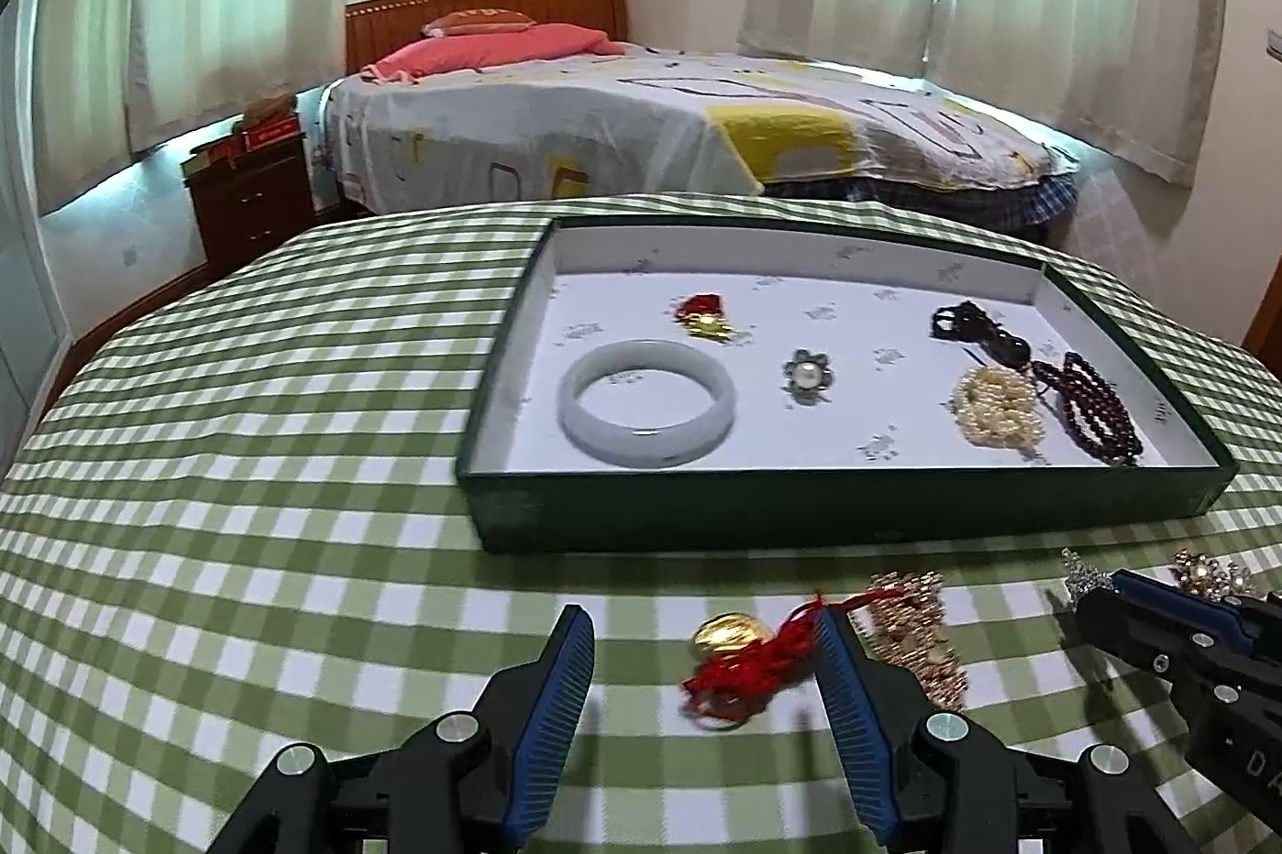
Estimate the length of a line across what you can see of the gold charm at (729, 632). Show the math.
Actual size: about 2.0 cm
Edge pixels: (693, 645), (762, 622)
Size in the image = sqrt((762 - 693)^2 + (645 - 622)^2) = 73 px
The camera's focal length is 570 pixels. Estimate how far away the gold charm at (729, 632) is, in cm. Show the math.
Distance from the camera = focal length * actual size / size in the image = 570 * 2.0 / 73 = 15.6 cm
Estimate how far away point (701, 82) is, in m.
0.668
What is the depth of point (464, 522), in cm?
17.0
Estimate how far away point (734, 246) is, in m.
0.299
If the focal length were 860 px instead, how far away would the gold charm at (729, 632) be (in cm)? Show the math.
Distance from the camera = focal length * actual size / size in the image = 860 * 2.0 / 73 = 23.6 cm
